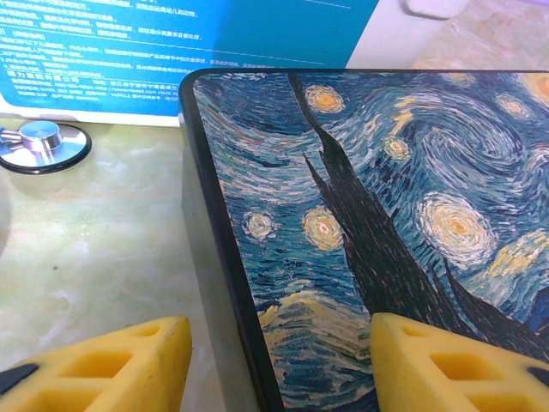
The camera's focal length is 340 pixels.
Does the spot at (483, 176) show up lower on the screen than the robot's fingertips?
no
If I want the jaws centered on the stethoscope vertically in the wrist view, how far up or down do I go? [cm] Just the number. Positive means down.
-1.3
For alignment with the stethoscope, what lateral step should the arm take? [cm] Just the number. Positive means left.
12.5
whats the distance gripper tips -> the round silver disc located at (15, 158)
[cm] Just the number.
16.6
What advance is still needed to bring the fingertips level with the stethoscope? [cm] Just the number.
10.0
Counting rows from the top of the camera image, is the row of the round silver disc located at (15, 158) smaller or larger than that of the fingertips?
smaller
